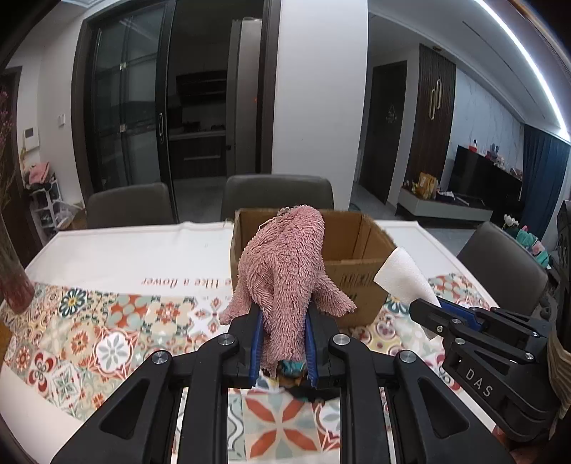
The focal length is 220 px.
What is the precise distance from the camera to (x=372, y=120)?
292.6 centimetres

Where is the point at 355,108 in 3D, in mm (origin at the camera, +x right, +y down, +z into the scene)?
(482, -885, 1196)

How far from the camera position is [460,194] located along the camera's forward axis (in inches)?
91.44

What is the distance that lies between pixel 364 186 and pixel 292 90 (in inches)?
103.97

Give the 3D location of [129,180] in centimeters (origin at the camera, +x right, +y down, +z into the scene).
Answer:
(-118.9, -48.1, 134.8)

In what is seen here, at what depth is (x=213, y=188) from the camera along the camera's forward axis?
288.7cm

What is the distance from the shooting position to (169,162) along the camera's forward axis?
134.1cm

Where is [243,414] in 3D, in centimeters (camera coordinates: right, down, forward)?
(-5.1, 22.3, 21.9)

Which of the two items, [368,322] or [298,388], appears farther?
[368,322]

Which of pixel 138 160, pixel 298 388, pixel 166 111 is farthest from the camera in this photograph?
pixel 138 160

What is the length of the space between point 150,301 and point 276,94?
1276mm

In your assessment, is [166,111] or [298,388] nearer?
[298,388]

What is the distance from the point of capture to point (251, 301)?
0.337ft

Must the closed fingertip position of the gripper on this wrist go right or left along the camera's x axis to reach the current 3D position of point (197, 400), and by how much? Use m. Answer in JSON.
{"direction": "left", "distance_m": 0.024}

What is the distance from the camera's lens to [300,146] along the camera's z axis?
1.317m

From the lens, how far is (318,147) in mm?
1330

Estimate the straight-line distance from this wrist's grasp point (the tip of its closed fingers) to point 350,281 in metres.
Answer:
0.171

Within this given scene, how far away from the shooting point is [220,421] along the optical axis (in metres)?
0.044

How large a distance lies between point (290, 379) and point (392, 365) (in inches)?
9.04

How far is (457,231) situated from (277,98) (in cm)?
283.3

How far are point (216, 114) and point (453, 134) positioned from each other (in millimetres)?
3482

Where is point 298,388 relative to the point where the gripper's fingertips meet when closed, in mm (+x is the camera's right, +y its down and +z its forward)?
(21, 160, 115)

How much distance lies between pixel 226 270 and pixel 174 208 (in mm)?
1313

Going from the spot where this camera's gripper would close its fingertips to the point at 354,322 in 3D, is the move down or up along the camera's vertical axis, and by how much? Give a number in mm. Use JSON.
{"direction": "down", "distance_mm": 98}

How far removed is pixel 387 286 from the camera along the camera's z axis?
0.163 m

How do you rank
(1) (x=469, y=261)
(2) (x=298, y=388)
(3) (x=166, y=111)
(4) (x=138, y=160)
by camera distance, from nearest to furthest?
(2) (x=298, y=388) < (1) (x=469, y=261) < (3) (x=166, y=111) < (4) (x=138, y=160)
